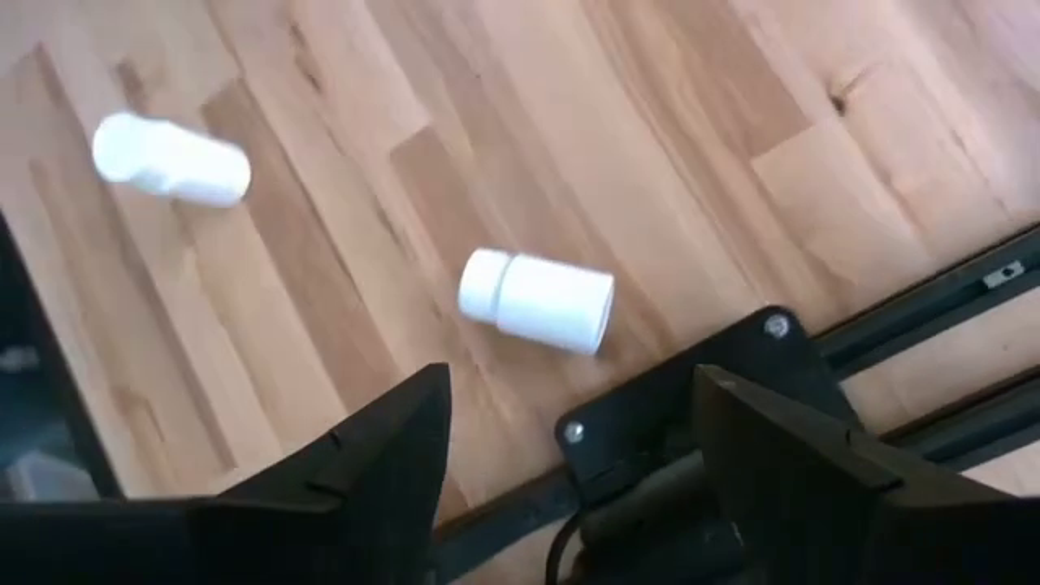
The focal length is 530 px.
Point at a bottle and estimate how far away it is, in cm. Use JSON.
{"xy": [540, 298], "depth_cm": 24.5}
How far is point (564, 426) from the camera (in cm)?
25.8
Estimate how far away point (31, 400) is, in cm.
44.9
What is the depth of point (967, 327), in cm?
23.5
